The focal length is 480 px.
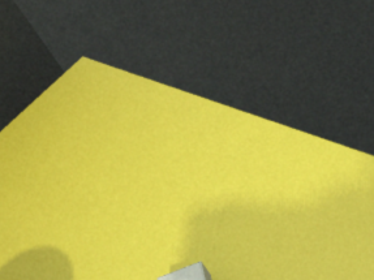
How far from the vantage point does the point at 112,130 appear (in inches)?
17.88

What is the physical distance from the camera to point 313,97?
1405mm

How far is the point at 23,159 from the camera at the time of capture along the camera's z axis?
1.537 ft

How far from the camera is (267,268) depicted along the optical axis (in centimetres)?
31.5

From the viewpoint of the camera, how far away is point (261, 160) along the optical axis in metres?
0.374

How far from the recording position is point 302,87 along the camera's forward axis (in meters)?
1.443

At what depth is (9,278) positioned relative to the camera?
1.265ft
